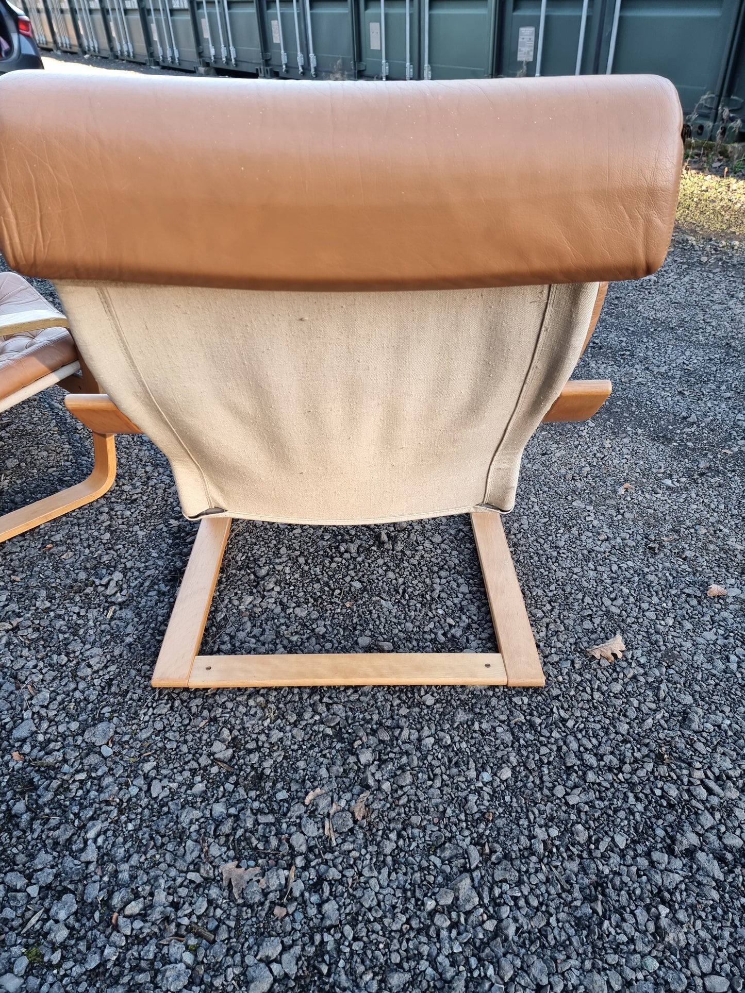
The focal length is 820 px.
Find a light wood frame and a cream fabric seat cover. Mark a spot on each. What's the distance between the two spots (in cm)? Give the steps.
Light wood frame: at (351, 666), depth ≈ 125.6 cm
Cream fabric seat cover: at (336, 389), depth ≈ 98.5 cm
Difference in the image plane ≈ 38.6 cm
Depth difference = 125.6 − 98.5 = 27.1 cm
Total distance = √(difference in the image plane² + depth difference²) = √(38.6² + 27.1²) = 47.2 cm
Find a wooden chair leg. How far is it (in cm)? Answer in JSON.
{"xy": [507, 603], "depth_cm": 135.0}
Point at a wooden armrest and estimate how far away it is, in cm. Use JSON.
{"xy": [99, 413], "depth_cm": 112.1}
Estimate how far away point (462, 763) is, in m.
1.16
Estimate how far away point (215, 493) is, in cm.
117.4
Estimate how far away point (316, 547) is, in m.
1.54
